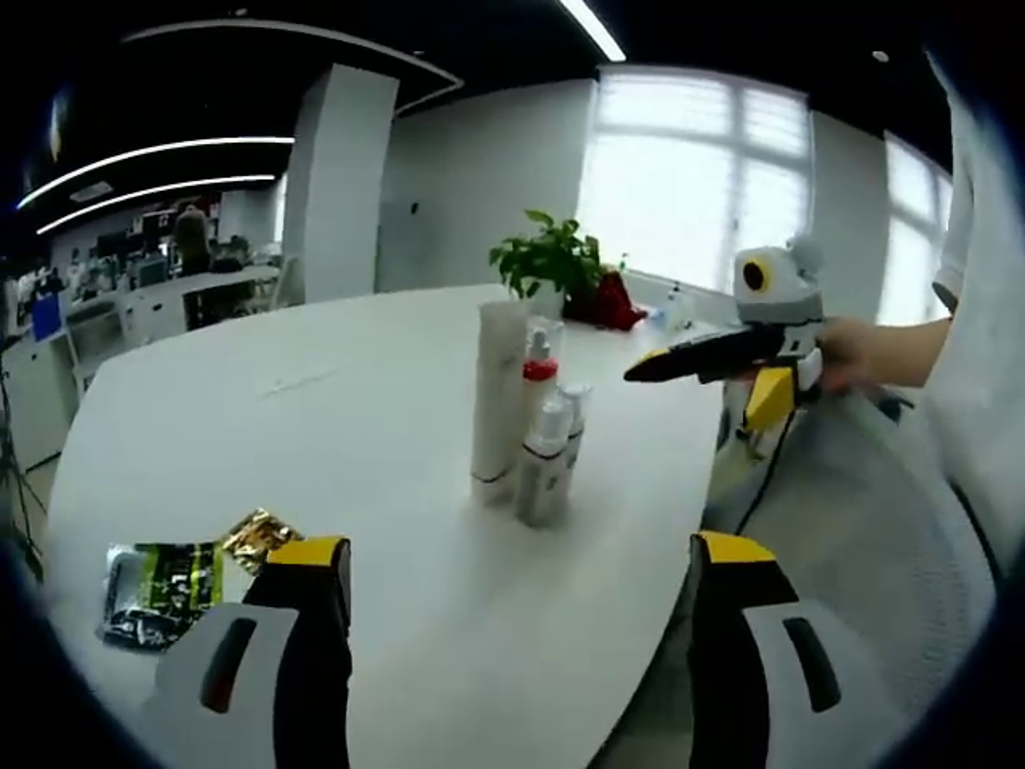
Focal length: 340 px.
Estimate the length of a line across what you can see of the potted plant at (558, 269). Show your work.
True size ≈ 28.8 cm
Edges: (524, 237), (588, 296)
Apparent size = √((588 − 524)² + (296 − 237)²) = 87 px
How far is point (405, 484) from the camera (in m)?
0.322
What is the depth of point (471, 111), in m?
2.542
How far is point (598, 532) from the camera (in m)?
0.294
